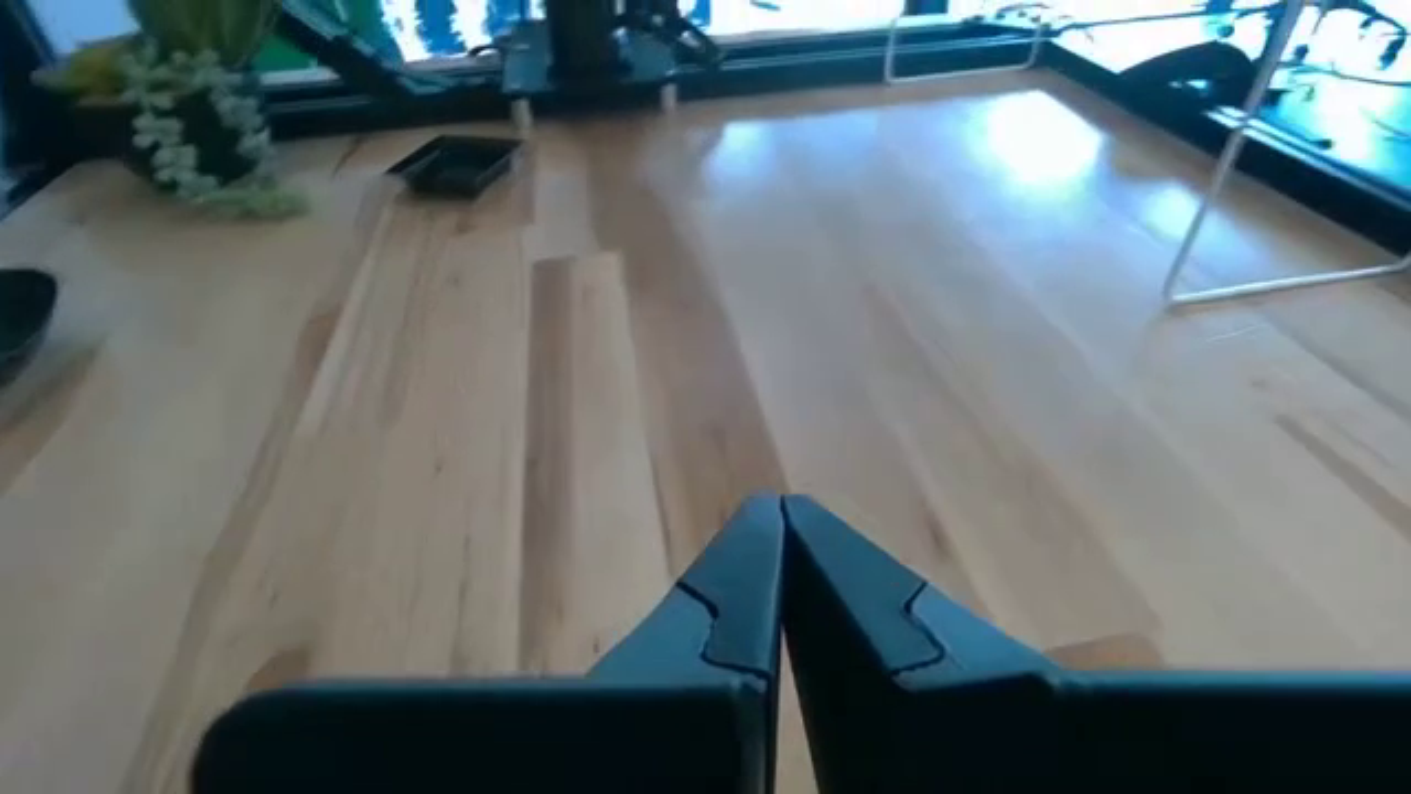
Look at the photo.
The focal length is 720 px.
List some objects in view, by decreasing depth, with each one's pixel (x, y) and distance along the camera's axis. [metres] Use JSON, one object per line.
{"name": "small black square tray", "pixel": [444, 166], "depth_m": 0.433}
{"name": "green potted plant", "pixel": [184, 87], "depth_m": 0.402}
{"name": "black bowl", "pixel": [27, 298], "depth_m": 0.317}
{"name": "white wire stand", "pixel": [1264, 78], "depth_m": 0.262}

